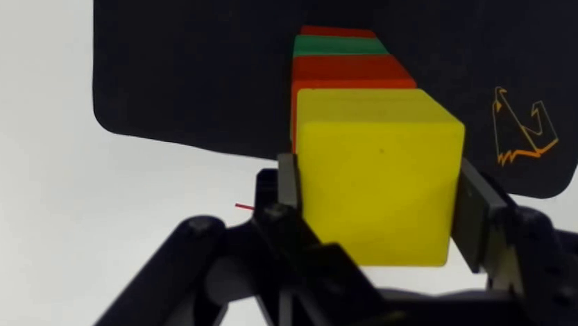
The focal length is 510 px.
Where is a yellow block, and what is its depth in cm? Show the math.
Position in the image: (381, 137)
Opposite edges: (300, 177), (457, 177)
Size in pixels = 457 − 300 = 157 px
Physical size ≈ 4.9 cm
Distance = focal length × physical size ÷ size in pixels = 510 × 4.9 ÷ 157 = 15.9 cm
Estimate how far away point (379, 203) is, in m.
0.16
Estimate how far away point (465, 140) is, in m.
0.37
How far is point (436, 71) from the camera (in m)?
0.36
